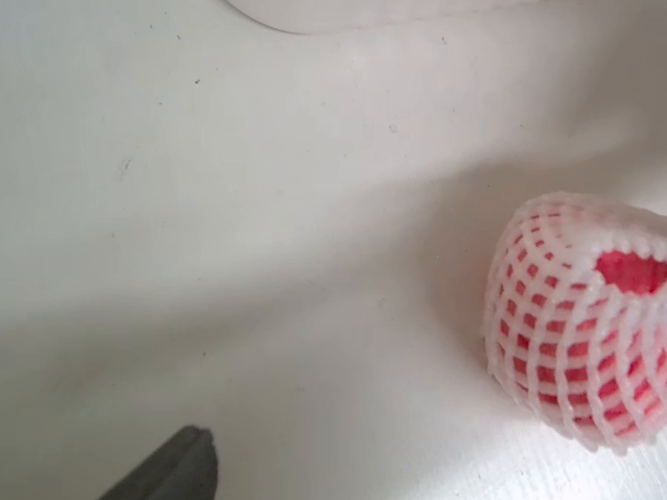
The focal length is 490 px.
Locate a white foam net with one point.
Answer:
(548, 271)

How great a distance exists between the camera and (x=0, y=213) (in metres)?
0.176

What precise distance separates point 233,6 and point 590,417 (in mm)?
191

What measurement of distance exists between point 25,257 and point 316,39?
12.0 centimetres

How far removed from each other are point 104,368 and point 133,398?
0.47 inches

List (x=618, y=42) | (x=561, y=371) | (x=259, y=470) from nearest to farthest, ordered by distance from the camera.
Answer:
(x=561, y=371) < (x=259, y=470) < (x=618, y=42)

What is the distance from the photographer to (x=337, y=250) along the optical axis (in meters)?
0.186

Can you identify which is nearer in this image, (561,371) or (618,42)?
(561,371)

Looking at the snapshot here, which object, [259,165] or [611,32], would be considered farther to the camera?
[611,32]

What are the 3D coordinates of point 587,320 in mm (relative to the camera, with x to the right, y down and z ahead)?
(74, 20, 134)

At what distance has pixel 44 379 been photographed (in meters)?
0.170

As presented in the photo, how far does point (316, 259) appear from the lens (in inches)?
7.27

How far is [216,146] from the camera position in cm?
18.8

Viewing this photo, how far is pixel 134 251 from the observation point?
0.179 metres

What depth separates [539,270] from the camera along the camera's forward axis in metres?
0.145

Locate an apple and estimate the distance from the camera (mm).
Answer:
(633, 271), 133 mm

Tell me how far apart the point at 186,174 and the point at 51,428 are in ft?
0.253

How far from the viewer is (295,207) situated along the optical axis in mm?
187

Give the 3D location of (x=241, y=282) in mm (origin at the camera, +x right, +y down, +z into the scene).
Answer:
(-29, 9, 180)
